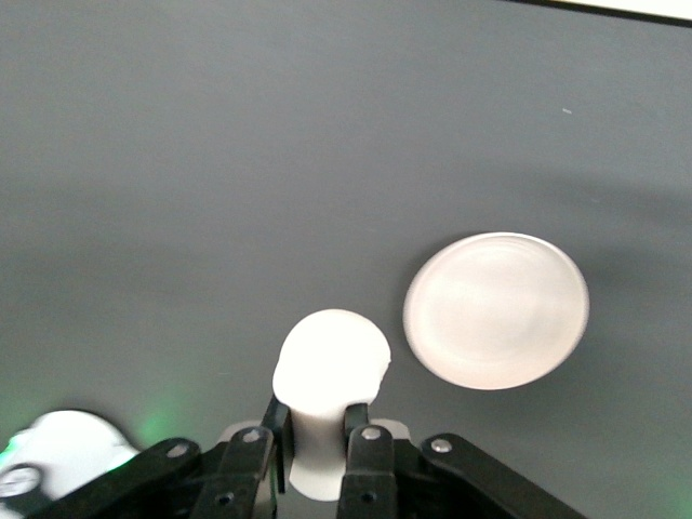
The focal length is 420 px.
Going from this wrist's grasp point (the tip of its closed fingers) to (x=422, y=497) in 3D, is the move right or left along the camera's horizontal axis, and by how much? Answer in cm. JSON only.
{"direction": "right", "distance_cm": 2.9}

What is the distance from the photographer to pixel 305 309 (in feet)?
1.70

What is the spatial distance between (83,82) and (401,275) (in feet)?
1.34

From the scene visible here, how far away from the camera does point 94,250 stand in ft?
1.69

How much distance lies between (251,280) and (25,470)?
1.204 feet

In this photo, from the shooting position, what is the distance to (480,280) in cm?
47.3

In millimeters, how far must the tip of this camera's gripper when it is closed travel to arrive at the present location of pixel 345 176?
334

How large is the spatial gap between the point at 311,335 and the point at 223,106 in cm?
37.2

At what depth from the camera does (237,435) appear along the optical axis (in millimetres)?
120

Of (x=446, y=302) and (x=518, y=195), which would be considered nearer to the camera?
(x=518, y=195)

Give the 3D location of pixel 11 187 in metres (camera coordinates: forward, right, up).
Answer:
(0.496, -0.404, 0.092)

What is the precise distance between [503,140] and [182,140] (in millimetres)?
344

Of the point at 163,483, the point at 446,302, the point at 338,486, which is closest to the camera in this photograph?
the point at 163,483

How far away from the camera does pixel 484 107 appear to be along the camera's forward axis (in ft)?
1.39

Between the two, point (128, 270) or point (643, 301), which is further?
point (128, 270)

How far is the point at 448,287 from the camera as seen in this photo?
477mm

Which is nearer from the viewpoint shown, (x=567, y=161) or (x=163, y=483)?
(x=163, y=483)

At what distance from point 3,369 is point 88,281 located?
213 mm

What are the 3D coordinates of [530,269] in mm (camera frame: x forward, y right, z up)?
(464, 201, -6)

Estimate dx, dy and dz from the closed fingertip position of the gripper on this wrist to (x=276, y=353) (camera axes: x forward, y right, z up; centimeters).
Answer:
(37.9, -8.4, -5.3)

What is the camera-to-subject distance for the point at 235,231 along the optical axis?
49.1 cm

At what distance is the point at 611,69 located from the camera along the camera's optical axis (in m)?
0.40

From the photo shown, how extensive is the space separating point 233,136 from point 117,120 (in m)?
0.13

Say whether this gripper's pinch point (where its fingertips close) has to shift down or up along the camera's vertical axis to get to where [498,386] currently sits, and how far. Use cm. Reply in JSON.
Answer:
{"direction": "down", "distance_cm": 8.6}

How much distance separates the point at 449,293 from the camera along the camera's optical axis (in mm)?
480

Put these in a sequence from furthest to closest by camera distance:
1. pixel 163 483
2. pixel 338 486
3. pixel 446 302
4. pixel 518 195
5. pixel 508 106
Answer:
1. pixel 446 302
2. pixel 518 195
3. pixel 508 106
4. pixel 338 486
5. pixel 163 483

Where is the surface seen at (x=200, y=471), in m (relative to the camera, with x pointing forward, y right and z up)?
(0.111, -0.040, -0.056)
